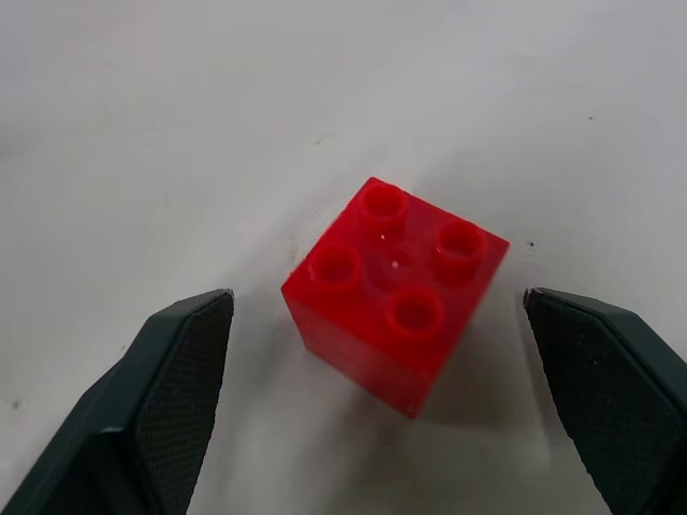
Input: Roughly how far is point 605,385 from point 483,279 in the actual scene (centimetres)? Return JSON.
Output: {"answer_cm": 2.6}
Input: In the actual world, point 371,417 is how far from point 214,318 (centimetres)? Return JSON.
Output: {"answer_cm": 4.1}
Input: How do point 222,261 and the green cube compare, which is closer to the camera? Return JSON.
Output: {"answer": null}
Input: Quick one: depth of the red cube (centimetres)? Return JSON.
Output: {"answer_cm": 7.8}
